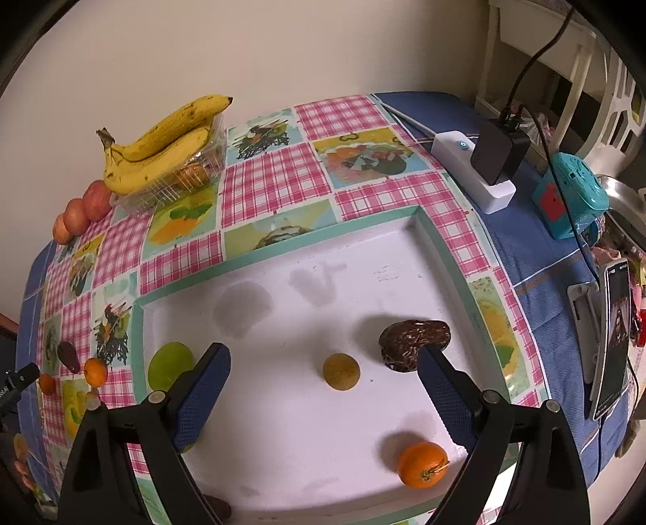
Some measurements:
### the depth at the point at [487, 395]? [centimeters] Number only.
6.5

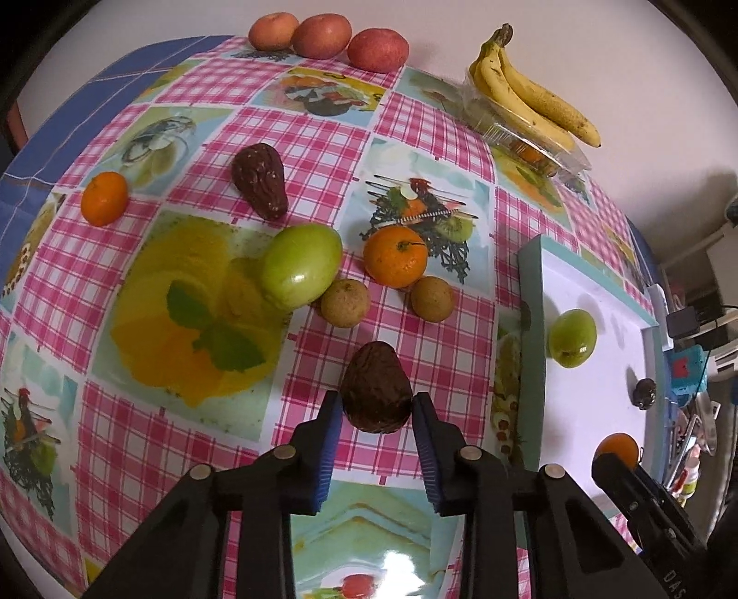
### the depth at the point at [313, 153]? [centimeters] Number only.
18.4

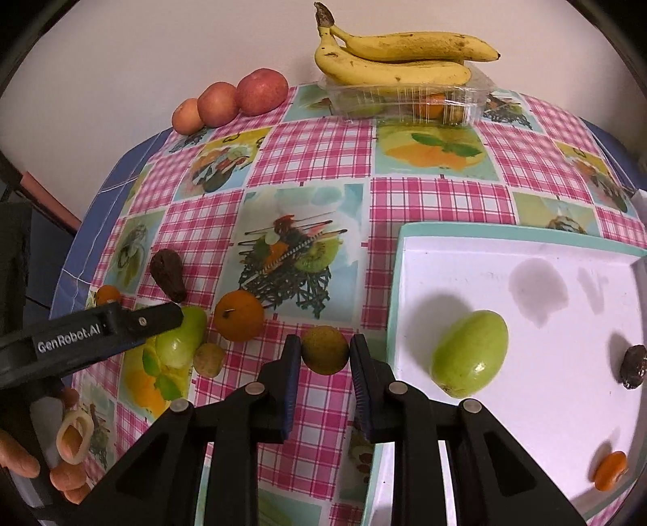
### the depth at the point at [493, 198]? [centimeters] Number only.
15.9

